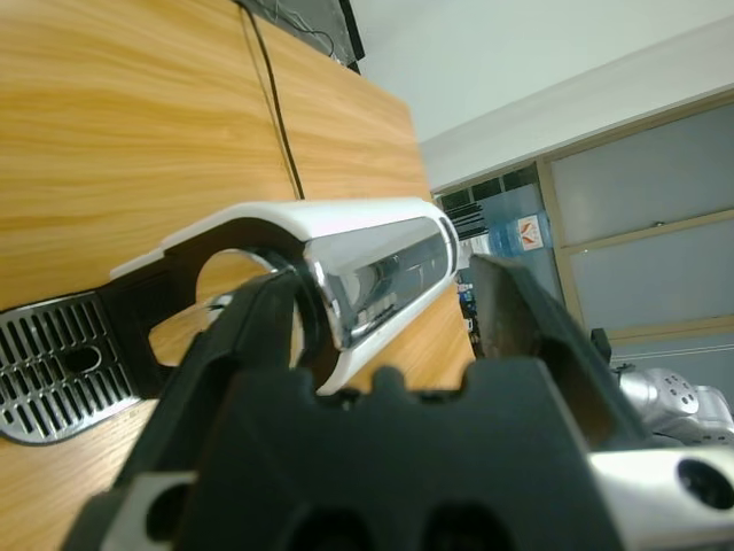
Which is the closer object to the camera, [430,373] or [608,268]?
[430,373]

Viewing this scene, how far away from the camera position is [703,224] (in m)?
2.240

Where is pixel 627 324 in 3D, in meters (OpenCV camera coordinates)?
(1.926, 0.203, 2.579)

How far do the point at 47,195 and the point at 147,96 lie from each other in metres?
0.137

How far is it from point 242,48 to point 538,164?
102.11 inches

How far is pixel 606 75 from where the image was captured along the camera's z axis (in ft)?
6.628

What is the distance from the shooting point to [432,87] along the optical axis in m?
2.436

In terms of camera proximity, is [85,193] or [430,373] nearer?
[85,193]

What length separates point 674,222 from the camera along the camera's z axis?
7.548 ft

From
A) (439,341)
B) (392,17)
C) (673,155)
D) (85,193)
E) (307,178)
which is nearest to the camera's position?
(85,193)

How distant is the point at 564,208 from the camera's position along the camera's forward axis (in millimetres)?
2549

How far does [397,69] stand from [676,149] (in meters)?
1.980

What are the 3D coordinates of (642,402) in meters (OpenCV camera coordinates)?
(0.345, 0.135, 0.434)

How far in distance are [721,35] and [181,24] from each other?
9.155 ft

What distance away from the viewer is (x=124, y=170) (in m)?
0.279

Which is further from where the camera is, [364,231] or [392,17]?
[392,17]

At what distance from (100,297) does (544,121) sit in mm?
2636

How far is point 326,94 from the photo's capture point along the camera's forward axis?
577 millimetres

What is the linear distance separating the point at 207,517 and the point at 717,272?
325.9 centimetres

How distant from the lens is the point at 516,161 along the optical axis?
7.805ft

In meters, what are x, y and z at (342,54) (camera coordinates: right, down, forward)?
(-0.225, -1.695, 2.369)

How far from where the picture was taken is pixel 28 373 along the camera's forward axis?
189mm

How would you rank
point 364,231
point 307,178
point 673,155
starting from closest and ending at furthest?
point 364,231
point 307,178
point 673,155
